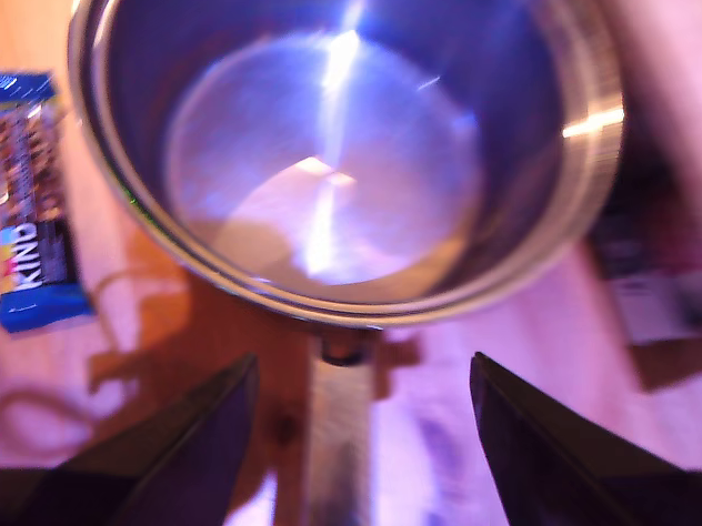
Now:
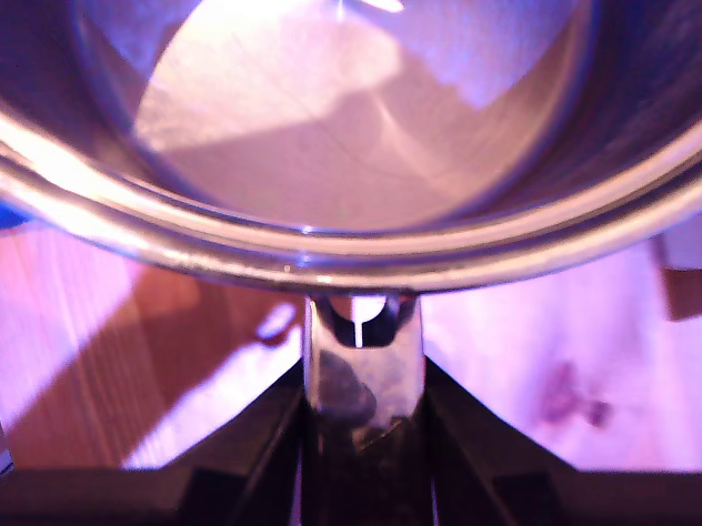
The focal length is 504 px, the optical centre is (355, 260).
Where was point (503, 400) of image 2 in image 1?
hidden
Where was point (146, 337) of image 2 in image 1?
hidden
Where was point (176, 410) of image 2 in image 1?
hidden
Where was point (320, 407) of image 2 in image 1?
moved
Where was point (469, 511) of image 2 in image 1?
on the gripper
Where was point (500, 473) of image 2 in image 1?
on the gripper
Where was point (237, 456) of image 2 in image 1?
on the gripper
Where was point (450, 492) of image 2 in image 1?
on the gripper
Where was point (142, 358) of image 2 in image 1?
hidden
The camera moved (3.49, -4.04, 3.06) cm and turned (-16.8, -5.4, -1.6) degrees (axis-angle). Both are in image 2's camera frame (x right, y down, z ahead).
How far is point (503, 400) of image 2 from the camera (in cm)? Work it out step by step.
Same point in image 1: hidden, so can't triangulate
Estimated depth ≈ 30.3 cm
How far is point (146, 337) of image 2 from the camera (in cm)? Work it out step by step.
Same point in image 1: hidden, so can't triangulate
Estimated depth ≈ 27.7 cm
